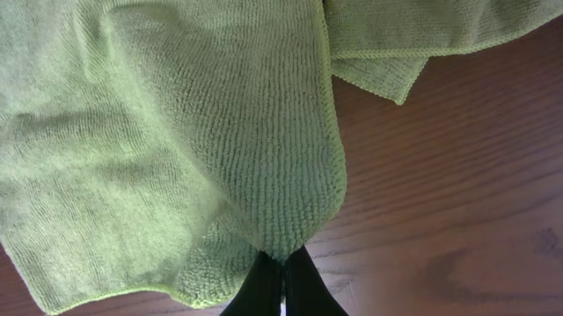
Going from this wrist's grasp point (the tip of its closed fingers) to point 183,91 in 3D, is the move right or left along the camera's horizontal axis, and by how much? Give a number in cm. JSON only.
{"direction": "left", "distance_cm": 4.4}

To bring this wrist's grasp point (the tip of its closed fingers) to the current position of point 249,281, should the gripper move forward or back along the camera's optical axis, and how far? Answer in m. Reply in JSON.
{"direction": "back", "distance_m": 0.026}

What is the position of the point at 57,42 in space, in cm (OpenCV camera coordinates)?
(-14.4, -7.4, 18.3)

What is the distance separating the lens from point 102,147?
0.193m

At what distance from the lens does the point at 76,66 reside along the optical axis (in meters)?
0.187

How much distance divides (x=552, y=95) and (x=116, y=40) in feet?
0.888

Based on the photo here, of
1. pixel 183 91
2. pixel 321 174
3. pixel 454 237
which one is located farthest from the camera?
pixel 454 237

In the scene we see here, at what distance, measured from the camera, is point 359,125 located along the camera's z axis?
0.187 meters

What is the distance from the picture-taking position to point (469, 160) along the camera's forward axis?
186 mm

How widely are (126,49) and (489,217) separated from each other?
25.4cm

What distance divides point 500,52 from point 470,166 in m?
0.073

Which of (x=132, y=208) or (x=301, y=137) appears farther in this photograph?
(x=132, y=208)

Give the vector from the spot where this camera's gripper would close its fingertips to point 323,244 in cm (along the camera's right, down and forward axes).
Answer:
(3.2, 2.7, 10.7)

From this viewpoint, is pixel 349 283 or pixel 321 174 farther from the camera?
pixel 349 283

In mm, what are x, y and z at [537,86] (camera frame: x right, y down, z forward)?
(161, -44, 176)

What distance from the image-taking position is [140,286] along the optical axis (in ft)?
0.689

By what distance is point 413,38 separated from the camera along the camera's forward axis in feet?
0.557

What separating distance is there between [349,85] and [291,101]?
8.3 cm

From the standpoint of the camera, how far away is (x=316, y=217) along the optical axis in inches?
3.38

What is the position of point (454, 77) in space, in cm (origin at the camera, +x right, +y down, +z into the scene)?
(11.1, -5.0, 17.8)

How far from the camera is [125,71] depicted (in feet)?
0.578

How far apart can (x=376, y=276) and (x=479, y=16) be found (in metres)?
0.179

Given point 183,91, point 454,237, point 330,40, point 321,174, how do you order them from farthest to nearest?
point 454,237, point 330,40, point 183,91, point 321,174

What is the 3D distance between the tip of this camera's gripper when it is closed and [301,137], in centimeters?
4.3

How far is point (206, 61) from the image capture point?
0.466 feet

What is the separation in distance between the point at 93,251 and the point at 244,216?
0.183 meters

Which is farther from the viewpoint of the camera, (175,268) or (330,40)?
(175,268)
